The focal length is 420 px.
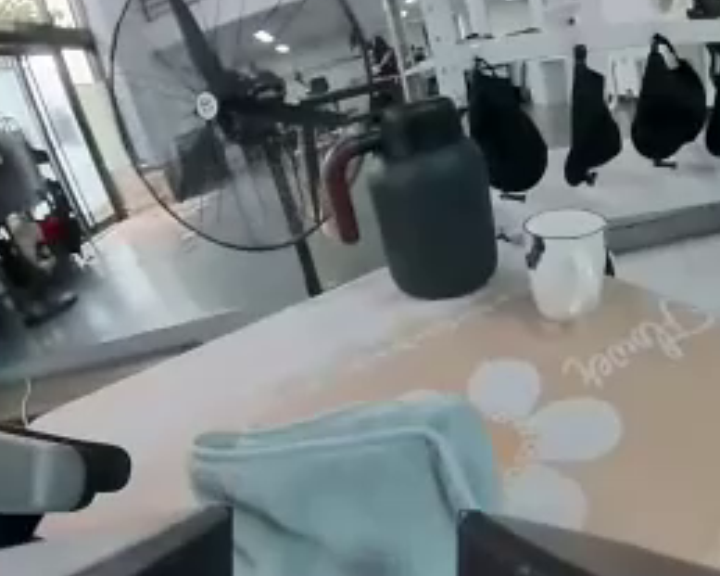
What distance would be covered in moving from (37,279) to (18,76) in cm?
247.0

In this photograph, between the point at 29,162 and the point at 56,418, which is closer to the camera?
the point at 56,418

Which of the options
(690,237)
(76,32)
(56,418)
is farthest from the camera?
(76,32)

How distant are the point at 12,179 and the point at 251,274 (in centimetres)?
226.3

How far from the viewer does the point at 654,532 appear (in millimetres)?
194

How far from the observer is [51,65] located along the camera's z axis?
155.17 inches

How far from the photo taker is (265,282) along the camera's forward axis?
1.972 metres

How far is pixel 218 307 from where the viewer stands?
1854 millimetres

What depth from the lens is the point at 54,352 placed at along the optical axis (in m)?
1.892

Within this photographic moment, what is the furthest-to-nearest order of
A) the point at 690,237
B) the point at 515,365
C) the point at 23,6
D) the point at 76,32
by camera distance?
the point at 76,32 → the point at 23,6 → the point at 690,237 → the point at 515,365

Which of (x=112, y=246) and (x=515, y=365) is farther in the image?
(x=112, y=246)

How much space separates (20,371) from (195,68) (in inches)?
78.05

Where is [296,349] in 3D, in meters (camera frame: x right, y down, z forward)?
(-0.073, 0.070, 0.472)

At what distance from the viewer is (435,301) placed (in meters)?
0.492

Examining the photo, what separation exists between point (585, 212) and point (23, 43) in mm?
5642

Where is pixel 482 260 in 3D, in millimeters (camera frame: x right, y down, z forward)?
(141, -32, 473)

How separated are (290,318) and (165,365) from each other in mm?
177

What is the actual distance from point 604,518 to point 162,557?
25.4cm

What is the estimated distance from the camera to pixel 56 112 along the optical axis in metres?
3.960

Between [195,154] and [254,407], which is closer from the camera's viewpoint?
[254,407]

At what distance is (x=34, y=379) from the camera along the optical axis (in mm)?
1827

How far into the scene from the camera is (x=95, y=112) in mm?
4592

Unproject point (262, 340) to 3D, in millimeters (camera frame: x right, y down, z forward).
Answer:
(-121, 65, 508)
